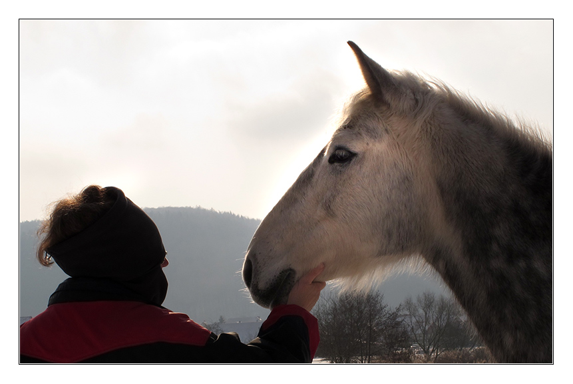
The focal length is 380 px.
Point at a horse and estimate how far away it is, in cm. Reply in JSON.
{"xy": [423, 209], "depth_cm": 97.8}
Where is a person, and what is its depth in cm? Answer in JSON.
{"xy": [137, 297], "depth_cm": 84.5}
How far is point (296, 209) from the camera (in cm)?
103.4
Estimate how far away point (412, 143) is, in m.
0.978
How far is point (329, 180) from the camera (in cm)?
101.0
